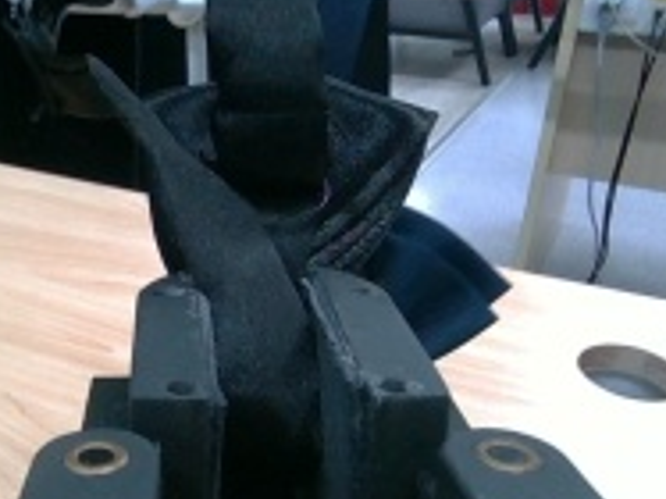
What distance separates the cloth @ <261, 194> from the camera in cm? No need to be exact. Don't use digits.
thirteen centimetres
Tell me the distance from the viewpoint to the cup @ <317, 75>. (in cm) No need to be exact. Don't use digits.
not in the image
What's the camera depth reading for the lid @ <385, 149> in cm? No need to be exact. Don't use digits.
no lid in view
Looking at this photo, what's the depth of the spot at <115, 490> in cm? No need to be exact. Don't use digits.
six centimetres
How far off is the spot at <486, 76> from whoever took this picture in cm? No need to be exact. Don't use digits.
three hundred thirty-six centimetres
